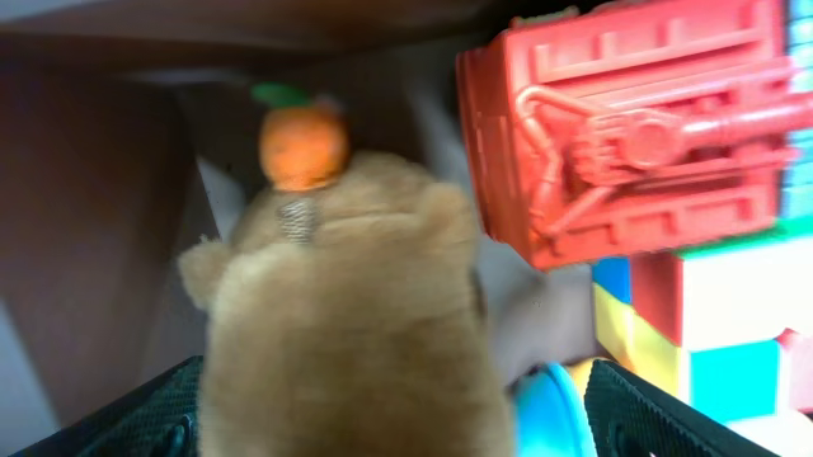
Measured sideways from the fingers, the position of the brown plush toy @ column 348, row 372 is 1.1 centimetres to the left.
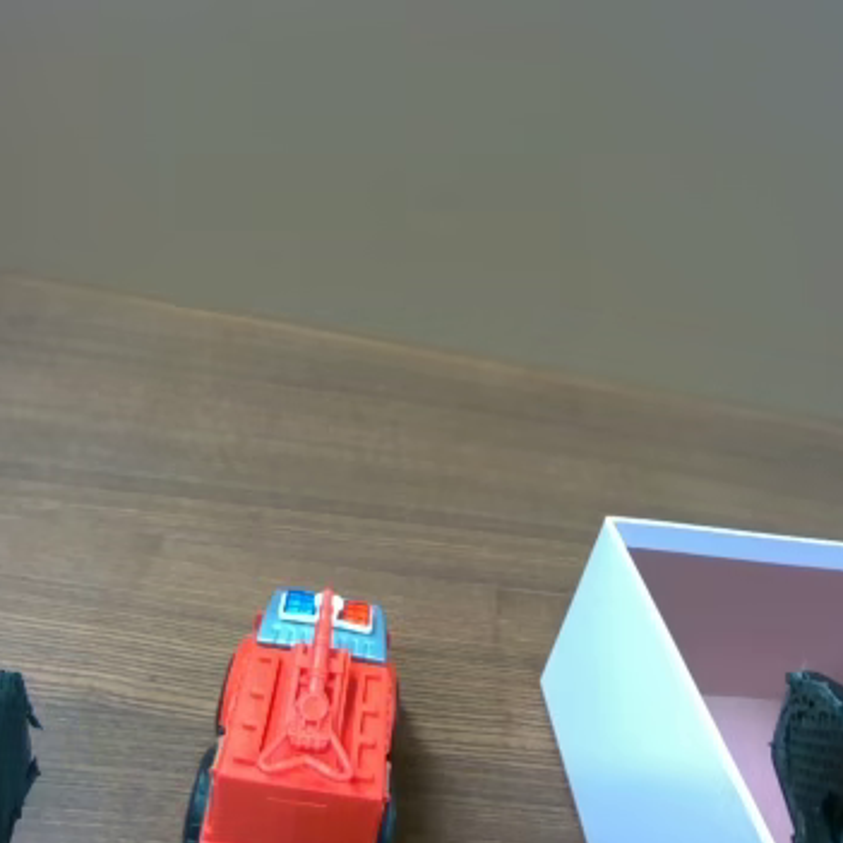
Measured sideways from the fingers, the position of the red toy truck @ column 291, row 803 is 2.9 centimetres to the left.
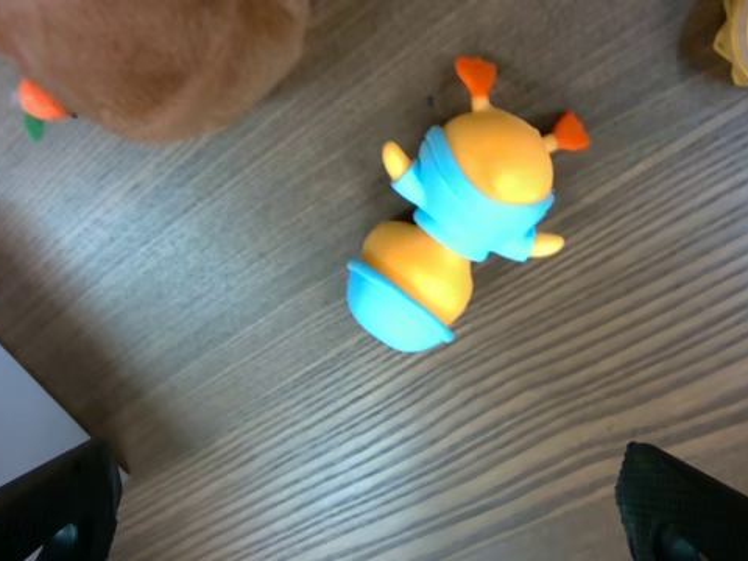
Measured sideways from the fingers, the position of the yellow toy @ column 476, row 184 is 3.6 centimetres to the right.
